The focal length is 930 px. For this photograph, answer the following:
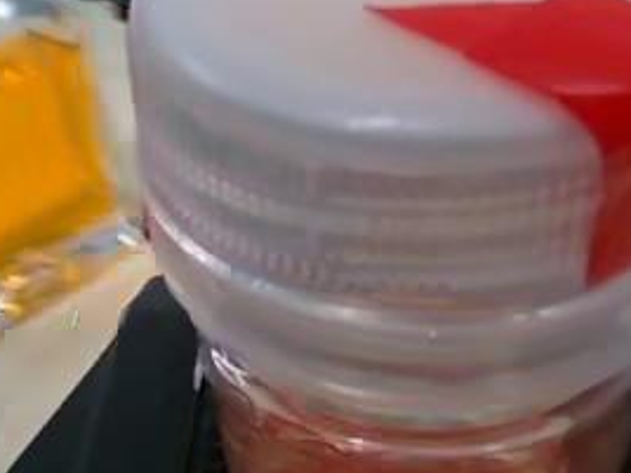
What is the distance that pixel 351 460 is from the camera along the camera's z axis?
0.062 m

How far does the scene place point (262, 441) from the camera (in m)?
0.065

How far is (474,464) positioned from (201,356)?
2.1 cm

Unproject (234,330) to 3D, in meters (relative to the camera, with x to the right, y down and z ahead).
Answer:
(-0.005, 0.006, 0.061)

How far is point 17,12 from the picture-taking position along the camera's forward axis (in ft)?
1.061

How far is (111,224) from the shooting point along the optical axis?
37.5cm

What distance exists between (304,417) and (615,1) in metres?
0.034

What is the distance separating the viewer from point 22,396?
327 mm

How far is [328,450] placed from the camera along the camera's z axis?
6.2 centimetres

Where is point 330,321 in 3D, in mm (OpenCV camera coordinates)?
(1, 5, 56)

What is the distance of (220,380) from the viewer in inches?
2.58

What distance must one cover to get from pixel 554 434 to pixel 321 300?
1.9cm

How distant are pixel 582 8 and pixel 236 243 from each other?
0.027m

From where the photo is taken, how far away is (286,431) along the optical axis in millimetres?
63

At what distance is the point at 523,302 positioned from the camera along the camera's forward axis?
0.182 ft

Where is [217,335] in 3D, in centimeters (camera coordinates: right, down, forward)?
(-0.7, 0.7, 6.3)

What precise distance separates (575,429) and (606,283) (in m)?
0.012

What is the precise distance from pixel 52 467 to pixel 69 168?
0.991 ft
